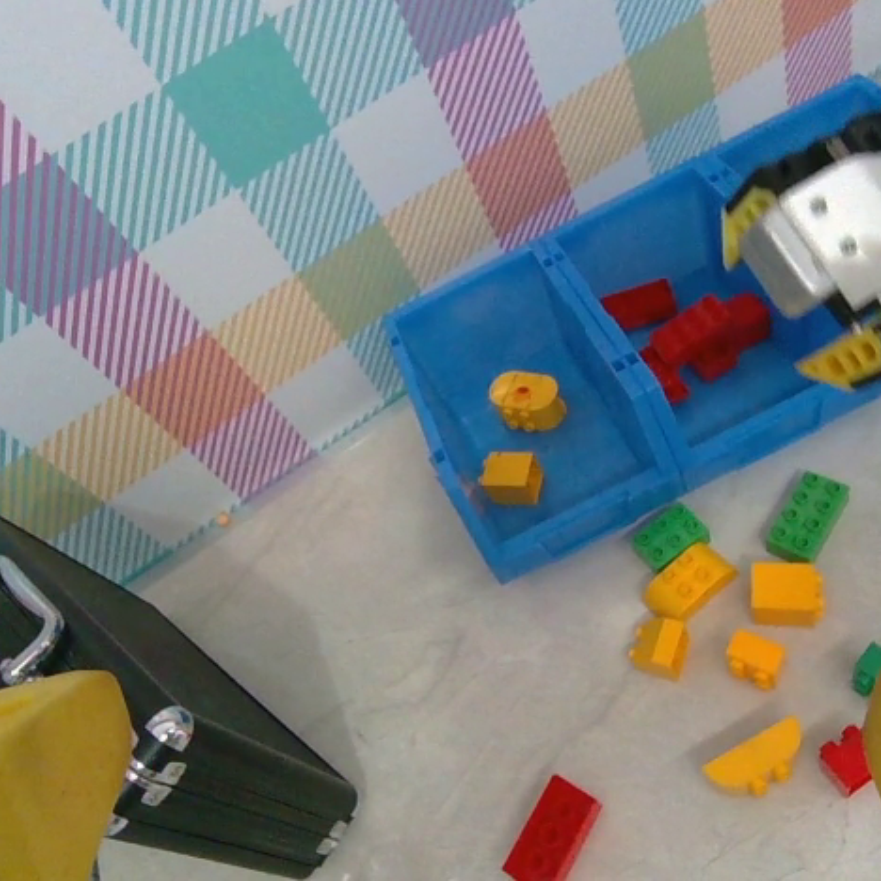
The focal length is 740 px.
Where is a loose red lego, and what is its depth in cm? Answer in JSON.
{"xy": [552, 829], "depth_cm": 44.6}
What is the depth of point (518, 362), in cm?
69.0
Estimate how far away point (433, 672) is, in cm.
55.6
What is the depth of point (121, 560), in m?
0.720
